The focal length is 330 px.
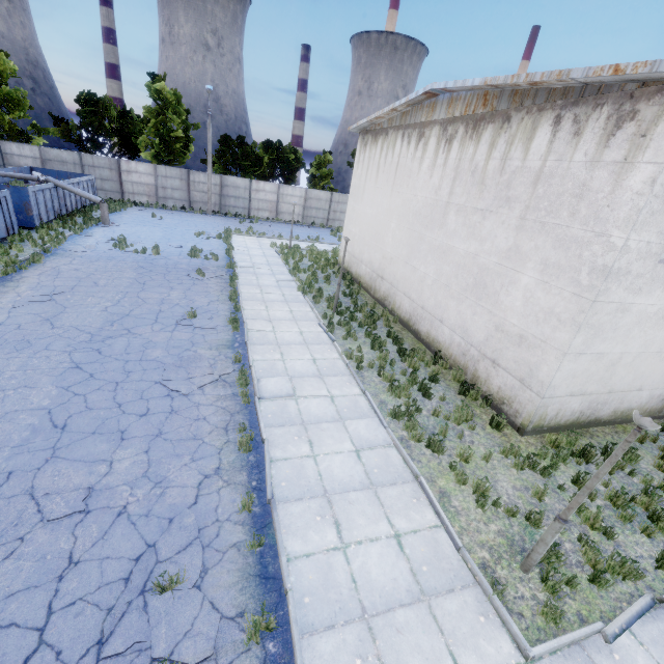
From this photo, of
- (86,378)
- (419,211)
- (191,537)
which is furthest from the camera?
(419,211)

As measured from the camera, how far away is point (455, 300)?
11.5 meters

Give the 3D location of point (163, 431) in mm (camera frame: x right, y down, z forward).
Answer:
(-3660, 2151, 7207)

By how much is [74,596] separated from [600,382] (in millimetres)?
11754

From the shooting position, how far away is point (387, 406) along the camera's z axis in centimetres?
929

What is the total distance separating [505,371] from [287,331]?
7.37 meters

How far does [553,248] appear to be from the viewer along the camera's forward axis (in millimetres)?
8203

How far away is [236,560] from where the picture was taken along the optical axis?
16.8 ft

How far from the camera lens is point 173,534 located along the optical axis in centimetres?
529

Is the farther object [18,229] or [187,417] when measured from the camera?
[18,229]

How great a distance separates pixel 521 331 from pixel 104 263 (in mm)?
17862

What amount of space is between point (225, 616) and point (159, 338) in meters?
8.19

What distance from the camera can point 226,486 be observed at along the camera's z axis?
6250 millimetres

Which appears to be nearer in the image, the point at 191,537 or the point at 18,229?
the point at 191,537

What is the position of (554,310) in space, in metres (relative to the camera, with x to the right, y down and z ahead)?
(5.47, -0.52, 8.16)

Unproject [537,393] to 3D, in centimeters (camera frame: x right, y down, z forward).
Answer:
(531, 159, 856)

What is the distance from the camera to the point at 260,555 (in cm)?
525

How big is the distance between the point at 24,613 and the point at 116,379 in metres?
5.17

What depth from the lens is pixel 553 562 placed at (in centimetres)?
571

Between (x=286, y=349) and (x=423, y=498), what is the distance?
6.34m

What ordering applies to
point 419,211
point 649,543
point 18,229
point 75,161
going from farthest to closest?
point 75,161
point 18,229
point 419,211
point 649,543

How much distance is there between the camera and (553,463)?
312 inches

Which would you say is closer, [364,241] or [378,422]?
[378,422]
